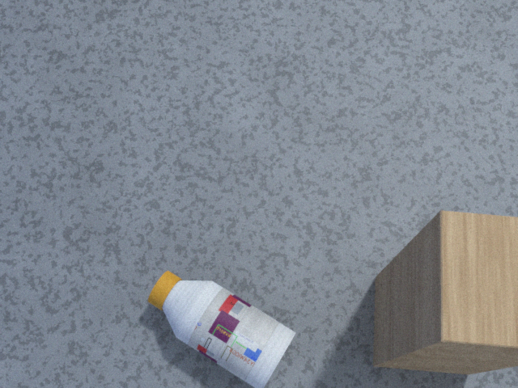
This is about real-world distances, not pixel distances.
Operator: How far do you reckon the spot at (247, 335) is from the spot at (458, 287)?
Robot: 7 in
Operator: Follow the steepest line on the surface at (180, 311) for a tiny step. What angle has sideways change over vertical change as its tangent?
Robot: 51 deg
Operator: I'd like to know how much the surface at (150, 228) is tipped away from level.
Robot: 0 deg
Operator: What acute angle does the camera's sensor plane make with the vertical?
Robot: 71 deg
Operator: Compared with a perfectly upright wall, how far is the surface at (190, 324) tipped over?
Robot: 59 deg
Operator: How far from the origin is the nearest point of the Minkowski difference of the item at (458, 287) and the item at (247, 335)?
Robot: 3 in
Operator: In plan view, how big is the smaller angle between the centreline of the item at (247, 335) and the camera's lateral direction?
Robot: 31 deg
